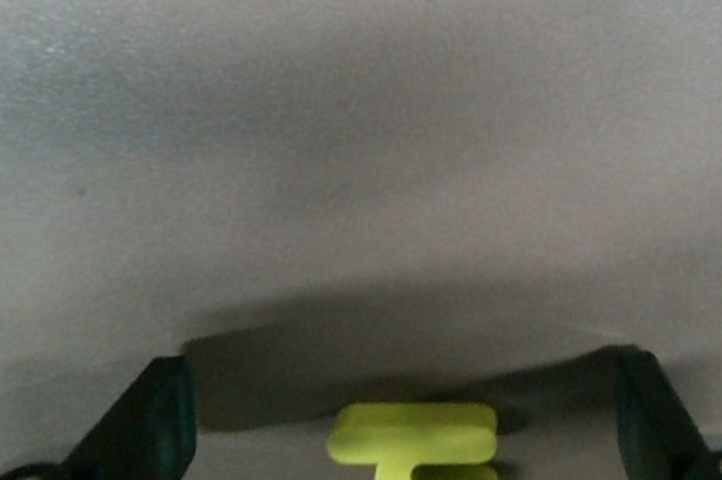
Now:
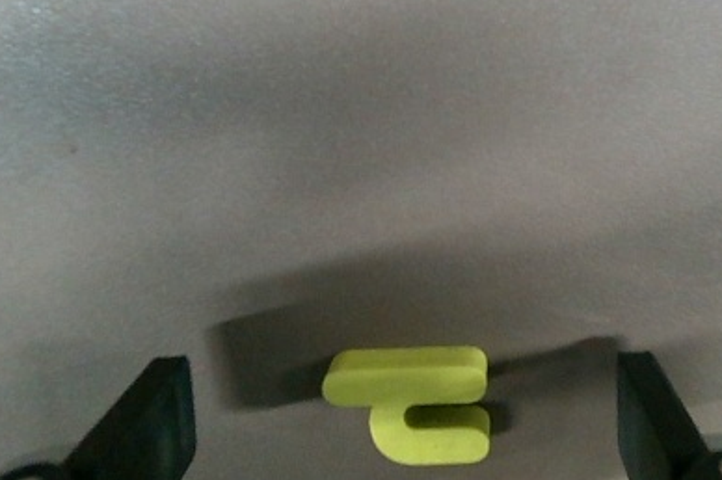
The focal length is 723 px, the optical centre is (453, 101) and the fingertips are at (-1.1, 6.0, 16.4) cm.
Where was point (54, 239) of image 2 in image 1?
[42, 260]
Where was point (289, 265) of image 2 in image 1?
[279, 288]
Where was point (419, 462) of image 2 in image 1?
out of view
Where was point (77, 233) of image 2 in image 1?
[65, 254]
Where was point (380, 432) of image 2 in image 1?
out of view
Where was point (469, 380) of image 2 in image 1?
[479, 440]
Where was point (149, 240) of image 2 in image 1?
[137, 261]
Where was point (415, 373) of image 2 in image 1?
[423, 432]
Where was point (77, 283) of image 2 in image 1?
[63, 305]
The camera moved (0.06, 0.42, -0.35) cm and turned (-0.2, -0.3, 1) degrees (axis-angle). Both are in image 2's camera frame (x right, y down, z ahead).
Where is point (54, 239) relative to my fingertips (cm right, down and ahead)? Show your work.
In image 1: (42, 260)
Lens distortion: small
Without the rotation = (42, 260) rotated by (0.2, 0.3, -1) degrees = (50, 264)
Shift in y = 264 − 239 = 25 px
Pixels from centre = 264 − 101 = 163 px
Depth = (focal length × move down − pixels from centre × move ahead) ÷ shift = (723 × 0.42 − 163 × (-0.35)) ÷ 25 = (303.66 − (-57.05)) ÷ 25 = 360.71 ÷ 25 = 14.4 cm
Right of the camera = (x − centre x) × depth ÷ focal length = (54 − 453) × 14.4 ÷ 723 = -7.9 cm
Down from the camera = (y − centre y) × depth ÷ focal length = (239 − 101) × 14.4 ÷ 723 = 2.7 cm
From the fingertips = (right, down, depth) − fingertips = (-7.9, 2.7, 14.4) − (-1.1, 6.0, 16.4) = (-6.8, -3.3, -2.0) cm
Would closing now pinch that exact spot? no
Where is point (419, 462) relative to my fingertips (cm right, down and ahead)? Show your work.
In image 1: out of view, so can't triangulate
Depth by eye ≈ 15.1 cm
Right of the camera = (x − centre x) × depth ÷ focal length = (419 − 453) × 15.1 ÷ 723 = -0.7 cm
Down from the camera = (y − centre y) × depth ÷ focal length = (462 − 101) × 15.1 ÷ 723 = 7.5 cm
From the fingertips = (right, down, depth) − fingertips = (-0.7, 7.5, 15.1) − (-1.1, 6.0, 16.4) = (0.4, 1.5, -1.3) cm
Would closing now pinch that exact spot? maybe
